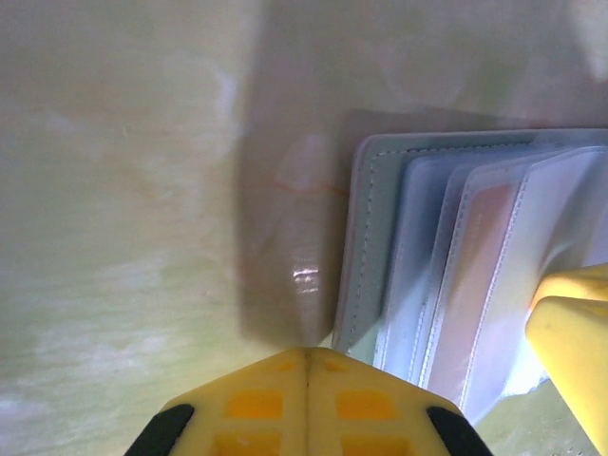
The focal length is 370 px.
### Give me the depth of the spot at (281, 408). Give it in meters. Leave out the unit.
0.065

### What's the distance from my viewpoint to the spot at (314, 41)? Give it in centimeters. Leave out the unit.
6.8

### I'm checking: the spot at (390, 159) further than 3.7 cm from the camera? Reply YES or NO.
YES

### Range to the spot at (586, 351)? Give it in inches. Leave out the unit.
3.6

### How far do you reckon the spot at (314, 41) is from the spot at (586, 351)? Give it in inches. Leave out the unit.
3.8

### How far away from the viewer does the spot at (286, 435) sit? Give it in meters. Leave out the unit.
0.056

